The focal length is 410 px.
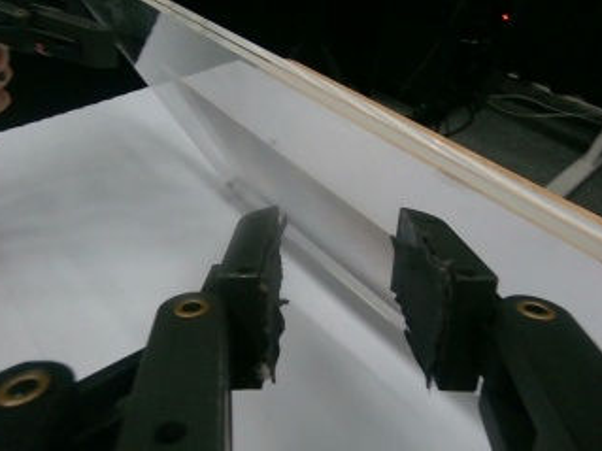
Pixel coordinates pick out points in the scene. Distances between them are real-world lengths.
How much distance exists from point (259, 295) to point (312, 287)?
261 millimetres

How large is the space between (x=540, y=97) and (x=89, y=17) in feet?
7.145

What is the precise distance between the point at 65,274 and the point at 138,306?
73 millimetres

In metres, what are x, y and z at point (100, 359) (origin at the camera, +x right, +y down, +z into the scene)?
(-0.139, 0.093, 0.281)

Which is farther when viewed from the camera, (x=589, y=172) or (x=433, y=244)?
(x=589, y=172)

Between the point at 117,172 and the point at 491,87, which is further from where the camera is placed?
the point at 491,87

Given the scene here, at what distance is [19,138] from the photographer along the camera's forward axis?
0.455 meters

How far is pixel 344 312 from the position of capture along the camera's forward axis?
1.043ft

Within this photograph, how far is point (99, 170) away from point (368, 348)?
0.325 meters

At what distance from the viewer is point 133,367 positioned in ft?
0.224

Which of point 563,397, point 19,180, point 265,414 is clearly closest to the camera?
point 563,397

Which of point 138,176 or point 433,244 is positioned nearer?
point 433,244

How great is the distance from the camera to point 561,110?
185.2 centimetres

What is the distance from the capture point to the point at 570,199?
56.65 inches

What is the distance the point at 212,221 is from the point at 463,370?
32.2 cm

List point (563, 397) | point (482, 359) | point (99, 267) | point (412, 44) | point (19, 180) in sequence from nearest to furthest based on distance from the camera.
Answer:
point (563, 397) → point (482, 359) → point (99, 267) → point (19, 180) → point (412, 44)

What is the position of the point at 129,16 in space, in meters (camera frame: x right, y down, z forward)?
(-0.107, -0.131, 0.253)

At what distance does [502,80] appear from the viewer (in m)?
2.059

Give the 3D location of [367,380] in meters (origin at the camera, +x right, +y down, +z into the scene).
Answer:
(0.045, 0.106, 0.280)

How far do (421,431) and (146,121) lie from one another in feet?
1.437

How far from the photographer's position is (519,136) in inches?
67.69

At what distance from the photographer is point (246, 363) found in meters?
0.079

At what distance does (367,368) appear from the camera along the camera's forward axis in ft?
0.938
